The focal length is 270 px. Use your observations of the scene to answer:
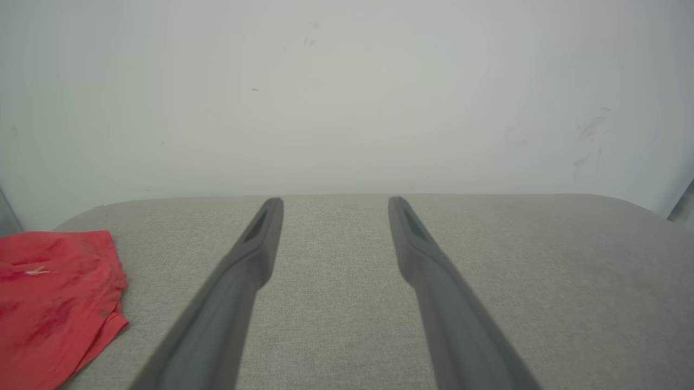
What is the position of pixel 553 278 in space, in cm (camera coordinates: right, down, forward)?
(24.6, 10.9, 30.3)

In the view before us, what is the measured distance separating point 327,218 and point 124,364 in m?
0.270

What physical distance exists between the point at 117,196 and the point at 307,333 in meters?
0.629

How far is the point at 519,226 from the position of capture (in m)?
0.406

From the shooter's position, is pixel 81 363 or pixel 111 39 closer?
pixel 81 363

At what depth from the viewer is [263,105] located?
55.5 cm

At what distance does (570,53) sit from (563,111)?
0.439 ft

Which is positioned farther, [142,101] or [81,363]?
[142,101]

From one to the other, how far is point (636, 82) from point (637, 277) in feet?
2.068

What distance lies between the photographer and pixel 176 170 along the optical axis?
23.23 inches

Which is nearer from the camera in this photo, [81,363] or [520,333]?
[81,363]

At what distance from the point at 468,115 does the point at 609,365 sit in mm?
523

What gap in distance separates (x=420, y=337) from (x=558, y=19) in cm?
72.1

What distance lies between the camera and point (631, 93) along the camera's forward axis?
25.35 inches

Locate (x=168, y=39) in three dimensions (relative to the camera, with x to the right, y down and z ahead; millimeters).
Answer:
(-333, -279, 485)

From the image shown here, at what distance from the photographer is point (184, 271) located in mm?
287

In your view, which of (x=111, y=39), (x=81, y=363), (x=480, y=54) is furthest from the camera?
(x=480, y=54)

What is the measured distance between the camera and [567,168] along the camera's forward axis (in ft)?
2.351

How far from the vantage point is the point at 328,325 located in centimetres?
23.8

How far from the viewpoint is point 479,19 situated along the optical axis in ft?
1.769

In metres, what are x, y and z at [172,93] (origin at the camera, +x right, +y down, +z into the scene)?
(-0.348, -0.188, 0.524)

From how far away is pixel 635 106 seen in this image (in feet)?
2.171

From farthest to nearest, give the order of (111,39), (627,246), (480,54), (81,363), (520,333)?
1. (480,54)
2. (111,39)
3. (627,246)
4. (520,333)
5. (81,363)
